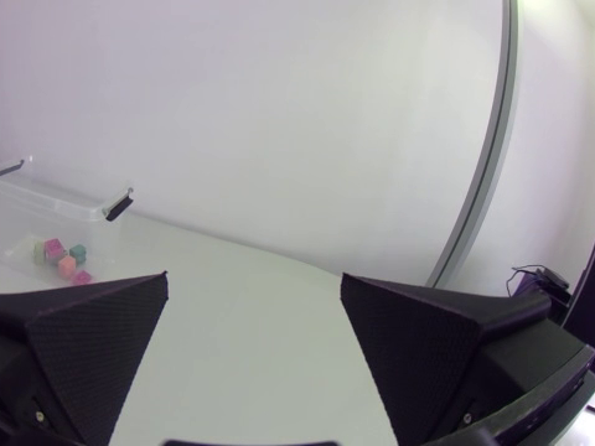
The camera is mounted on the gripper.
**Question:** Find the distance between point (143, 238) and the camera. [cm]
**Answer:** about 61.9 cm

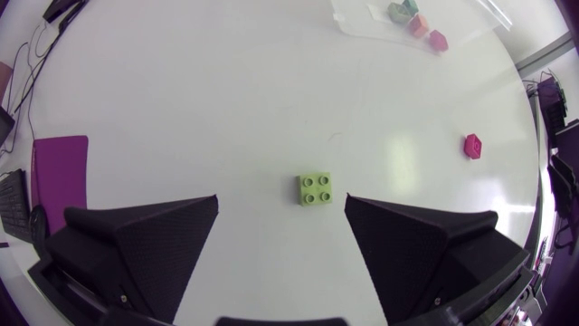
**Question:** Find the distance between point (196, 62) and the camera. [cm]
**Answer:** about 22.9 cm

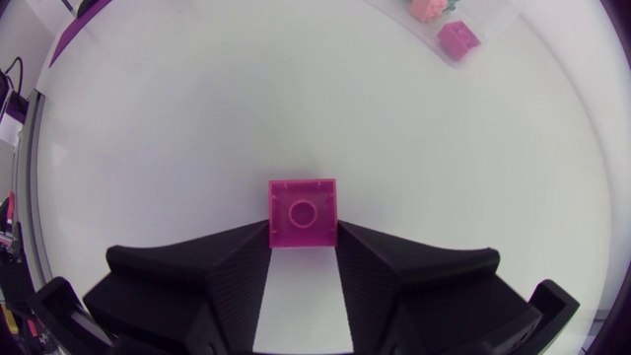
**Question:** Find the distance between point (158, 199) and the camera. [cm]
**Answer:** about 12.6 cm

